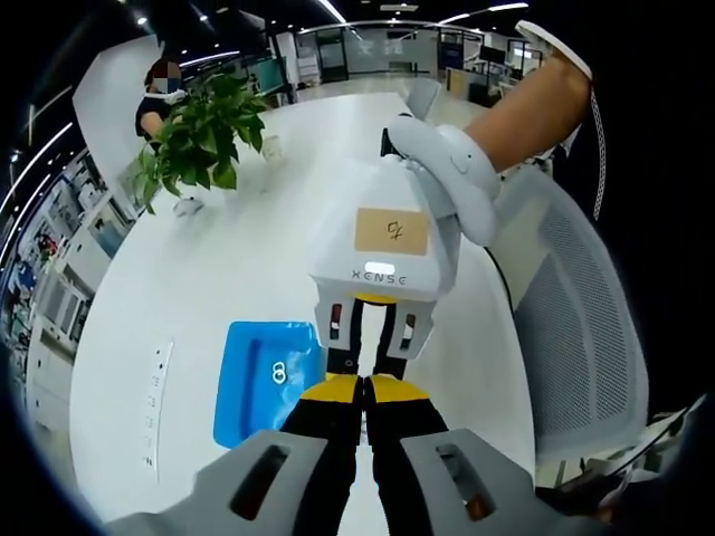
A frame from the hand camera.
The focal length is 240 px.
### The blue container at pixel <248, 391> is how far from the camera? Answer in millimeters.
263 millimeters

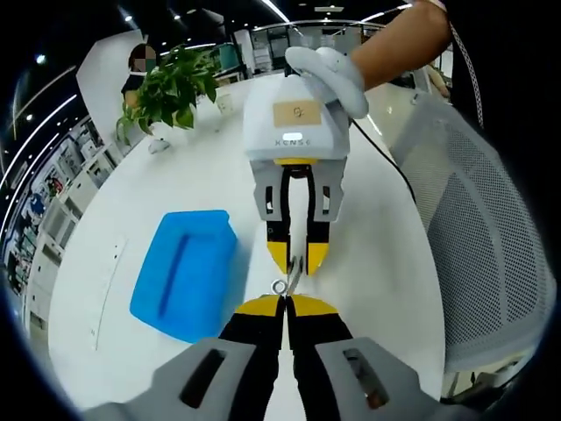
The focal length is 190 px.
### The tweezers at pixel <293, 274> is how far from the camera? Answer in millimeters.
209 millimeters

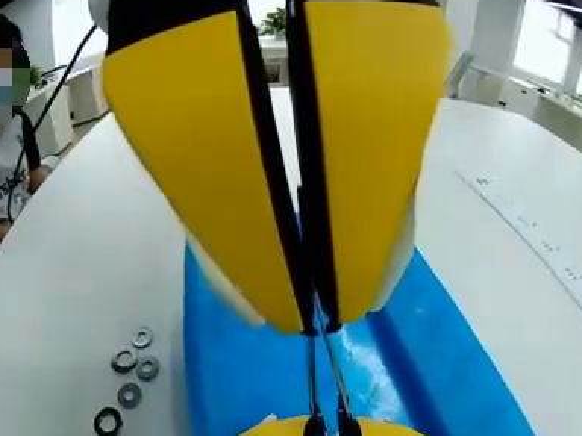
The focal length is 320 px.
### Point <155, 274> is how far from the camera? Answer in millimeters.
222 millimeters

